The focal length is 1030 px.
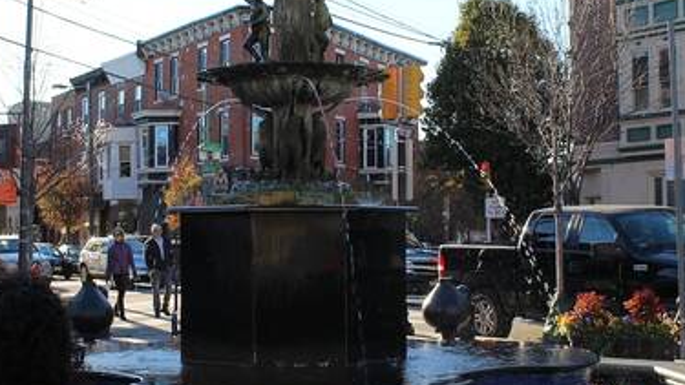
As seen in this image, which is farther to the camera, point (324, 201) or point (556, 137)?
point (556, 137)

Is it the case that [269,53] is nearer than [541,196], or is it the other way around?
[269,53]

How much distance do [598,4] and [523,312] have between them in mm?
14484

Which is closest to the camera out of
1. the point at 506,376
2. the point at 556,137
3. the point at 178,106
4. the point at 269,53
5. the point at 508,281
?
the point at 506,376

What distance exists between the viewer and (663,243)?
14.6m

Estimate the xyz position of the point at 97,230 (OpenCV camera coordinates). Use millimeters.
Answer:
(-15911, 2489, 66617)

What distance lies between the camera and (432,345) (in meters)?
9.43

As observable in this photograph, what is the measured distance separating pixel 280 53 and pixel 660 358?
17.5ft

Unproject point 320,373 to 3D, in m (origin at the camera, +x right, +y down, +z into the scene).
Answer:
(-0.16, 1.31, 7.45)

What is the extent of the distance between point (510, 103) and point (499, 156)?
917 cm

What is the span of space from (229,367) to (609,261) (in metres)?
8.17

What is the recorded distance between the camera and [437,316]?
10.3 metres

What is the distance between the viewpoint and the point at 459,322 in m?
10.4

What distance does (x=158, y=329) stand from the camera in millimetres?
19083

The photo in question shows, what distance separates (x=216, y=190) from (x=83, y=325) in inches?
87.8

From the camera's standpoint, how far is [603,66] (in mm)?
26543

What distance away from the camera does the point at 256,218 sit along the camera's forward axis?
7799 millimetres

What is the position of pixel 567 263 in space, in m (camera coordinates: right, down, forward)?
(3.24, 1.03, 14.82)

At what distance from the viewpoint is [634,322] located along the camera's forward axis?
11112 mm

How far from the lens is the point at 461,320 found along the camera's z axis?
10.4 metres

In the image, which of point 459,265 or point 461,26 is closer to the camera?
point 459,265

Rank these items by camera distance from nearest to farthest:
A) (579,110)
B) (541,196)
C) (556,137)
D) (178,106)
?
(556,137) < (579,110) < (541,196) < (178,106)

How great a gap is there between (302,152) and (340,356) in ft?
6.02
